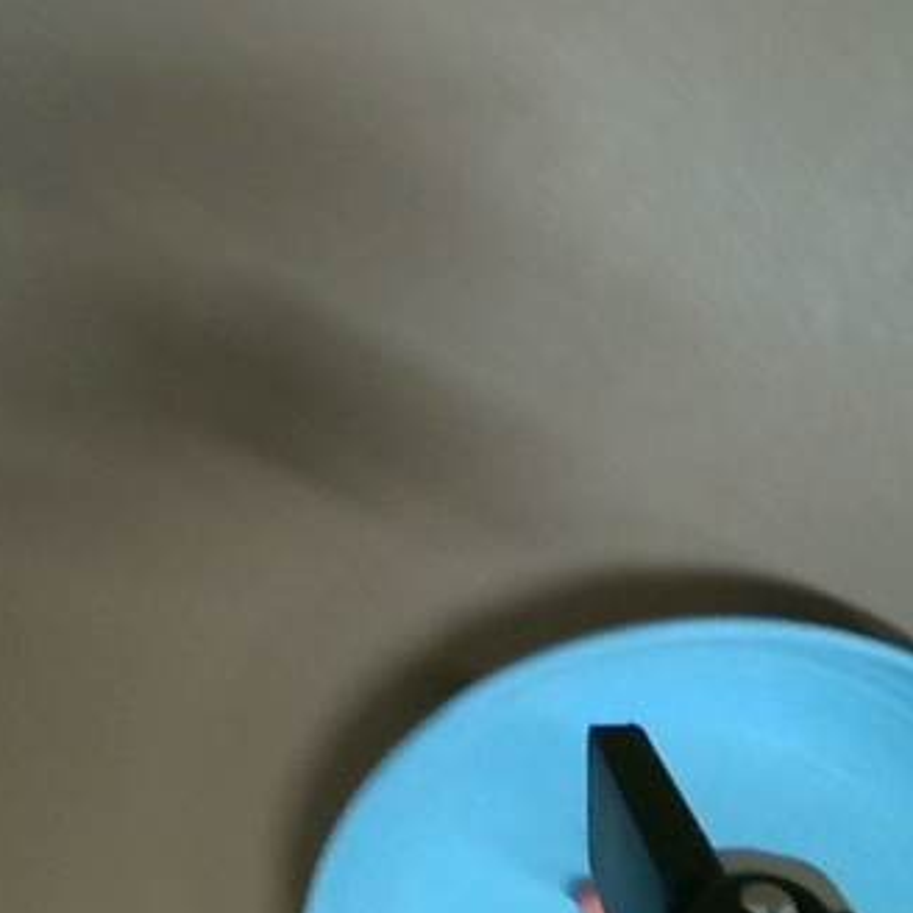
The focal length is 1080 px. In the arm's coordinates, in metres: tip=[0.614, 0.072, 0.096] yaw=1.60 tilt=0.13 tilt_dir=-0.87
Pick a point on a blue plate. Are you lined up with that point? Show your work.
Blue plate: at (822, 747)
Spot straight below the gripper: (336, 516)
Error right in the picture ≈ 0.117 m
Error up in the picture ≈ -0.054 m
Picture right, in the arm's axes = (cos(yaw), sin(yaw)) = (cos(1.60), sin(1.60)) = (-0.029, 1.000)
Picture up, in the arm's axes = (-sin(yaw), cos(yaw)) = (-1.000, -0.029)
Move = error right × picture right + error up × picture up = 0.117 × (-0.029, 1.000) + (-0.054) × (-1.000, -0.029) = (0.051, 0.119) m
New position = tip + move = (0.614, 0.072) + (0.051, 0.119) = (0.665, 0.191) m
Length of the move = √(0.051² + 0.119²) = 0.129 m
Lined up (within 0.02 m)? 0.129 ≥ 0.02, so no
